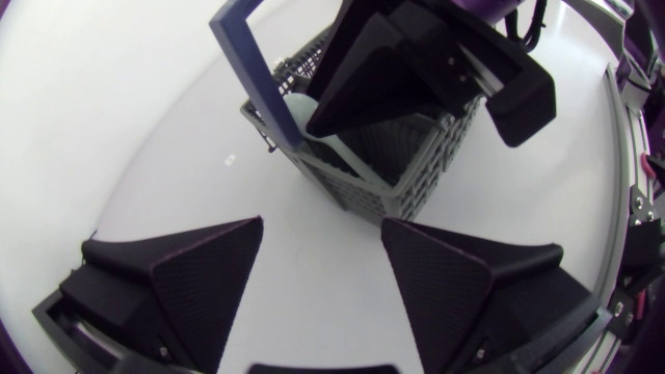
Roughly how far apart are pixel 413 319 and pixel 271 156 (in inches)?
10.66

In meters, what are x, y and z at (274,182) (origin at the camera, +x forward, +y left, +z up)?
(0.290, 0.060, -0.016)

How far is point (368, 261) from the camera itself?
20.7cm

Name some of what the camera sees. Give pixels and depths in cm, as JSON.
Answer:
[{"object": "white table", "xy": [156, 135], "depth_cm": 50.6}]

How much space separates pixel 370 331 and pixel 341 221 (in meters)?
0.12

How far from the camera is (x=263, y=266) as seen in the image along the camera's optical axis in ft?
0.79

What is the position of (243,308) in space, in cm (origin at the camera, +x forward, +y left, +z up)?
(22.1, 8.9, -15.5)

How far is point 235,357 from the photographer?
19.2 cm

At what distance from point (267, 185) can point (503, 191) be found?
0.27 meters

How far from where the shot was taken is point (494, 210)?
182mm

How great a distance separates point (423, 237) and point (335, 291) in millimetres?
159

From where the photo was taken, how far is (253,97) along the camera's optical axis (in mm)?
109

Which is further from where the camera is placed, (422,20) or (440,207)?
(440,207)

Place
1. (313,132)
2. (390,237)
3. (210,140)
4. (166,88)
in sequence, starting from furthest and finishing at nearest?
(166,88), (210,140), (313,132), (390,237)

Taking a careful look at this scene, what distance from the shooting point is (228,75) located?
1.619 feet

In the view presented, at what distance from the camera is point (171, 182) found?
37.8 cm

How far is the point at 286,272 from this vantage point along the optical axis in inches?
8.96

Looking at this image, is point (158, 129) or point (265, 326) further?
point (158, 129)
